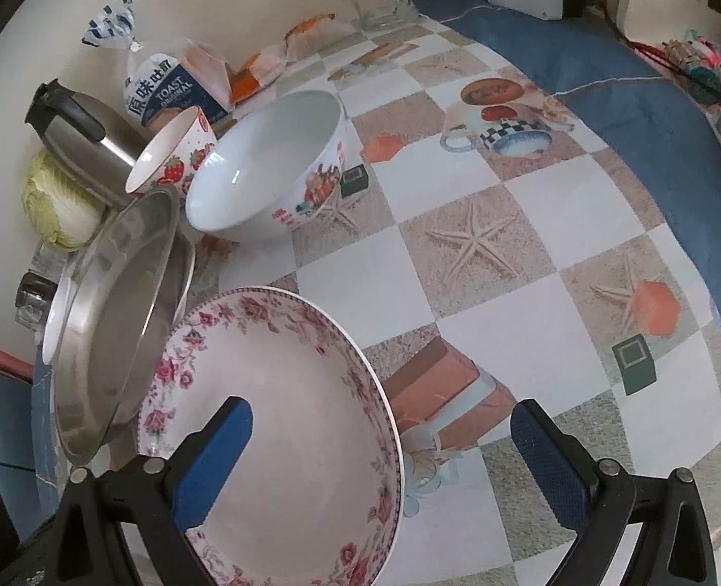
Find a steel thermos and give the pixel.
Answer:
[84,137]

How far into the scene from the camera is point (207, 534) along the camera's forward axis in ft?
0.429

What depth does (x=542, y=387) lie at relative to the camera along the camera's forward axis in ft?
0.371

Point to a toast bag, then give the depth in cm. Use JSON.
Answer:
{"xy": [169, 82], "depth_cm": 26.8}

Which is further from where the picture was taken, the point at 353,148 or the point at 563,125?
the point at 353,148

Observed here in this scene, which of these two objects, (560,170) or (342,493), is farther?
(560,170)

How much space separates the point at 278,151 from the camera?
20.1 centimetres

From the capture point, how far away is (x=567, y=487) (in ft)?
0.185

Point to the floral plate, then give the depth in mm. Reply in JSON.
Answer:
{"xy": [292, 432], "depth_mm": 144}

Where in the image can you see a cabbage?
(58, 208)

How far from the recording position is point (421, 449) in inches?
4.86

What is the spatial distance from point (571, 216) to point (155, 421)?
280mm

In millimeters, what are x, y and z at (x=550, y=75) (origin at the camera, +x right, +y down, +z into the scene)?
(154, -186, 177)

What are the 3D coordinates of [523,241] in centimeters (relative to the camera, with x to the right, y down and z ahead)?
(8.1, -2.7, 14.0)

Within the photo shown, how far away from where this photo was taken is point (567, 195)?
13.9 cm

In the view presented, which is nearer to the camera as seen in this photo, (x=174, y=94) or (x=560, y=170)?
(x=560, y=170)

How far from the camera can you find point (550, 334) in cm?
12.0

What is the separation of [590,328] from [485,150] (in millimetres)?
122

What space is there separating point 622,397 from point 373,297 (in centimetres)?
13.3

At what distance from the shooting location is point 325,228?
19.2 centimetres

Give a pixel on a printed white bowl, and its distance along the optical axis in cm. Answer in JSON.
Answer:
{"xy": [271, 167], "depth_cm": 20.1}

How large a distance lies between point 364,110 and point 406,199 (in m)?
0.113
